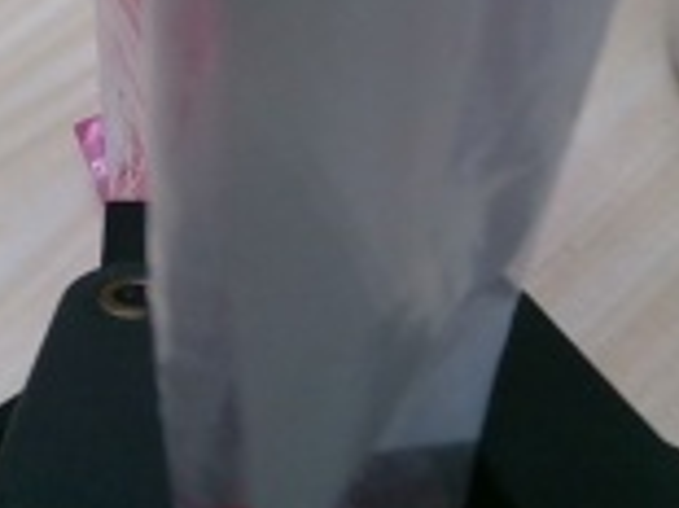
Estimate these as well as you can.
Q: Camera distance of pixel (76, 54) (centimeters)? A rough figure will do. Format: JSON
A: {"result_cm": 22}
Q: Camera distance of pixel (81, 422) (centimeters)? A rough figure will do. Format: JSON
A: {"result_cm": 7}
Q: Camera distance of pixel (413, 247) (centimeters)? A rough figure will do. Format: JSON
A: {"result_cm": 6}
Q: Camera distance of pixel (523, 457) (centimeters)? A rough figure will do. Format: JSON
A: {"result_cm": 7}
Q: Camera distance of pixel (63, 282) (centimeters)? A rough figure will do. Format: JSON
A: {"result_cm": 19}
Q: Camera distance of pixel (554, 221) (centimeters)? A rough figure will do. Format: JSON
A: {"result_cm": 20}
